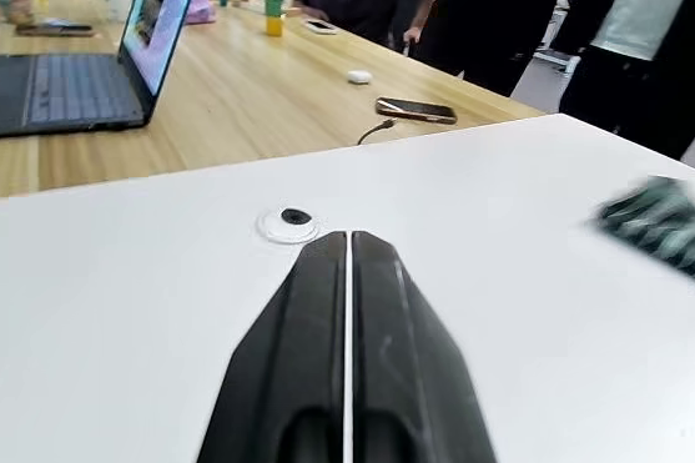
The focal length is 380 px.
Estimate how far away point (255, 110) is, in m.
0.565
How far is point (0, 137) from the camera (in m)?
0.409
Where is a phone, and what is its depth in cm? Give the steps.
Pixel: (434, 114)
Edge pixels: (375, 104), (456, 116)
Apparent size = √((456 − 375)² + (116 − 104)²) = 82 px
Real size ≈ 14.2 cm
Depth = focal length × real size ÷ apparent size = 380 × 14.2 ÷ 82 = 65.8 cm
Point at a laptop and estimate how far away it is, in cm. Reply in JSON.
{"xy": [33, 89], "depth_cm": 49.6}
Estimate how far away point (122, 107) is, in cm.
48.3
